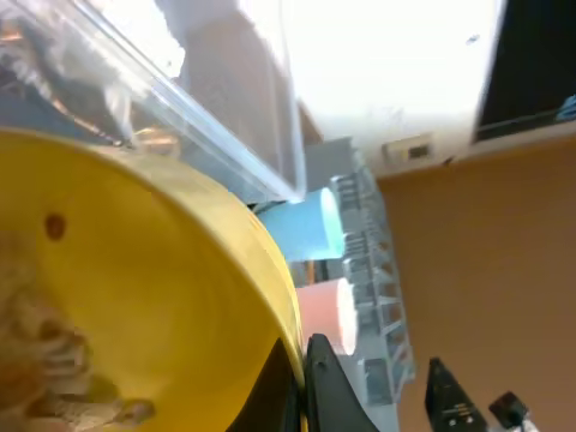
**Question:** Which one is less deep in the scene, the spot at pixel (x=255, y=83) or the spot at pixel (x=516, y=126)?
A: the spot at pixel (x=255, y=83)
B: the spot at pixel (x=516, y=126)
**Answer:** A

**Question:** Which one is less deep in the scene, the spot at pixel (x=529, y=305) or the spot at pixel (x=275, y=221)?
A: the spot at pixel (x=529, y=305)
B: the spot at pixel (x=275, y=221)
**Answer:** B

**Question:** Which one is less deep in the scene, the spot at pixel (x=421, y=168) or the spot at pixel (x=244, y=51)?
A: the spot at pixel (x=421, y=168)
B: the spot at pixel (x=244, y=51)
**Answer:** B

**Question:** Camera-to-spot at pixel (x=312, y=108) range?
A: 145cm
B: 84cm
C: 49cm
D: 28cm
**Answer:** B

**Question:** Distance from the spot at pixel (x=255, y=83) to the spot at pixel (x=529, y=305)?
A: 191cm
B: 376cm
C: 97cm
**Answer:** C

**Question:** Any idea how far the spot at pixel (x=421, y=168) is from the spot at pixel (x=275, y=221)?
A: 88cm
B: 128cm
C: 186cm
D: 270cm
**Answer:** A

